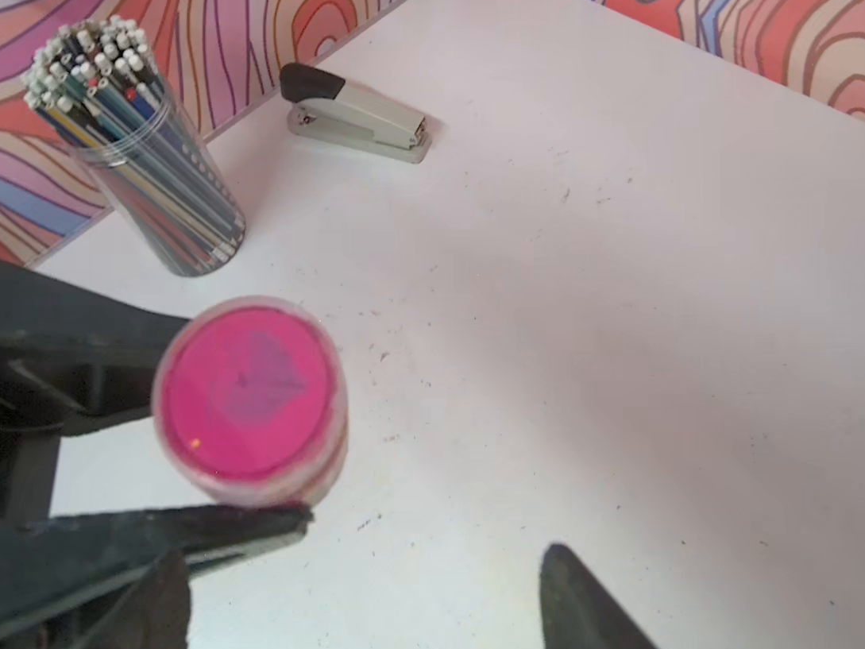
In the photo, does the pink paint jar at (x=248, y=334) appear to the left of the hand? Write 1 for yes and 0 for no.
1
Lateral offset direction of the grey stapler relative to the TCP: left or right? Tell me briefly.
Left!
The pink paint jar — depth? Tell me briefly.
Estimated at 0.098 metres.
Still short of the grey stapler after the jaws advance 0.69 metres straight ahead? Write 1 for yes and 0 for no.
0
Where is the pink paint jar vertically relative to where my hand is pointing, in the wrist camera image? Tell me briefly.
Should be 0.034 metres up.
